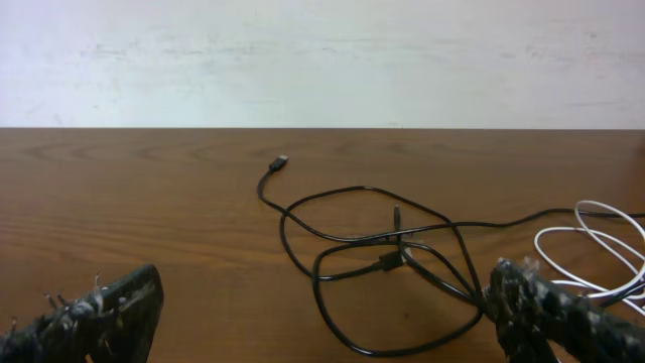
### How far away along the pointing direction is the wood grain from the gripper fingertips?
308 mm.

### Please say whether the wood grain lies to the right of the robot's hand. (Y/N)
N.

